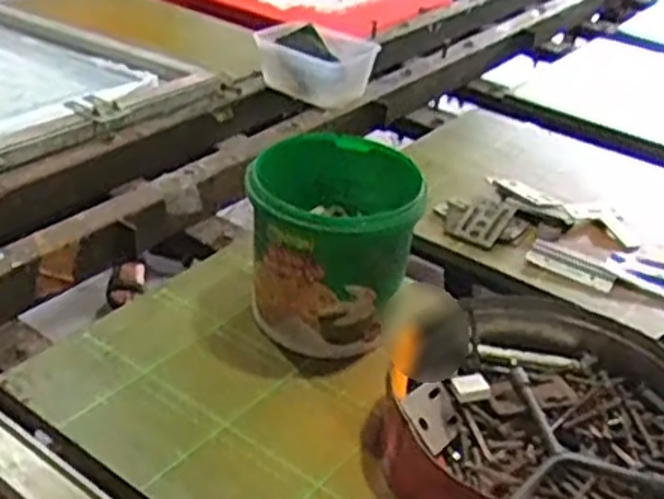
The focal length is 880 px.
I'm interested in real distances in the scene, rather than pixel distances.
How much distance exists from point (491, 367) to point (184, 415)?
11.15 inches

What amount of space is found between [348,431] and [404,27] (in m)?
0.953

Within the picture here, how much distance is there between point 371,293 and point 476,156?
559 mm

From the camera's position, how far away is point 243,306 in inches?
35.04

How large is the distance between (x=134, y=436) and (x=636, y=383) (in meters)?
0.443

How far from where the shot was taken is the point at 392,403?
27.92 inches

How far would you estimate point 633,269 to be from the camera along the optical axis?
3.329 feet

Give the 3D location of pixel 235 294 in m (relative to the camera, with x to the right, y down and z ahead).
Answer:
(-0.099, 0.046, 0.906)

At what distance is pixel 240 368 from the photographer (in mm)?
829

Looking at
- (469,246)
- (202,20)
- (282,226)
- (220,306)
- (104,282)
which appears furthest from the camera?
(104,282)

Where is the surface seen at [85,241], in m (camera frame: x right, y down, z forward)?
(-0.263, -0.008, 0.934)

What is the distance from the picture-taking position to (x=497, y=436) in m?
0.731

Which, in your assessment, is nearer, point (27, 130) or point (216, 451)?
point (216, 451)

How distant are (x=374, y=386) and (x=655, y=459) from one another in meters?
0.240

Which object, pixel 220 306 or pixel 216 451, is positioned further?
pixel 220 306

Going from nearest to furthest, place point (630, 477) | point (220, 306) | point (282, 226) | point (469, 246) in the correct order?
point (630, 477)
point (282, 226)
point (220, 306)
point (469, 246)

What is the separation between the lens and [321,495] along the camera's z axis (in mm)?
704

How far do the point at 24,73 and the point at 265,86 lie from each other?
357mm

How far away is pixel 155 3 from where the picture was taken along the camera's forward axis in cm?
183.6

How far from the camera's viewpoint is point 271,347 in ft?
2.801

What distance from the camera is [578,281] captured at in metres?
0.986

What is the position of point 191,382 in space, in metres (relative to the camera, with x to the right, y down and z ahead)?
(-0.128, 0.121, 0.803)

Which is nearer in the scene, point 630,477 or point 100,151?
point 630,477
